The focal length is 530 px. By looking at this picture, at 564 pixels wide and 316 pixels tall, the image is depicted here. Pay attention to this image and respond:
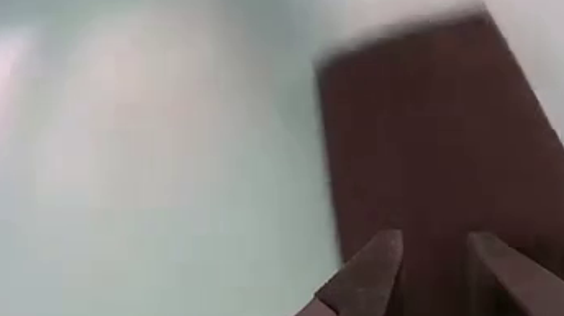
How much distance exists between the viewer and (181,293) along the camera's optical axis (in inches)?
6.42

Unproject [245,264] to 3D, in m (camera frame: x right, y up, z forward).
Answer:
(-0.010, -0.032, 0.164)

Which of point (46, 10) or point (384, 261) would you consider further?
point (46, 10)

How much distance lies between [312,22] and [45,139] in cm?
13.3

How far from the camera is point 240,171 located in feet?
0.66

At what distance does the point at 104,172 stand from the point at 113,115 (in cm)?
4.0

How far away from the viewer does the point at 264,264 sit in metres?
0.16

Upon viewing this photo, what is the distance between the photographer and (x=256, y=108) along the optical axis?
22.6cm

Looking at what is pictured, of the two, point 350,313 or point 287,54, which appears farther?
point 287,54

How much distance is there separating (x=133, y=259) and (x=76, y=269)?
1.9 cm

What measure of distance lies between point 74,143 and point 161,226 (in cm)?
7.9

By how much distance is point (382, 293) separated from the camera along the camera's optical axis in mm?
76

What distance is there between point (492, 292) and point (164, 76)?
0.21m

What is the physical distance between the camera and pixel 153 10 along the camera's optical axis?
0.33 m

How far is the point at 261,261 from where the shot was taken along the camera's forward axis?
0.16 meters

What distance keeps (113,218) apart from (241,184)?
0.151 ft

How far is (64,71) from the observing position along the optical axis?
299 mm

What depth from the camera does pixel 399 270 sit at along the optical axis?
87 mm

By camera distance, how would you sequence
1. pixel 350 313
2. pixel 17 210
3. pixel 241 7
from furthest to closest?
pixel 241 7, pixel 17 210, pixel 350 313

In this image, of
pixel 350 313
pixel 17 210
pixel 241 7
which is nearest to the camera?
pixel 350 313

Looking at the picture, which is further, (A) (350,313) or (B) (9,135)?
(B) (9,135)

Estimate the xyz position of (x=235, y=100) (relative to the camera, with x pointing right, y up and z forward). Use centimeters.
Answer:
(-1.9, 2.5, 23.6)

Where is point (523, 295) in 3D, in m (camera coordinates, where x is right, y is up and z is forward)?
(0.035, -0.020, 0.072)
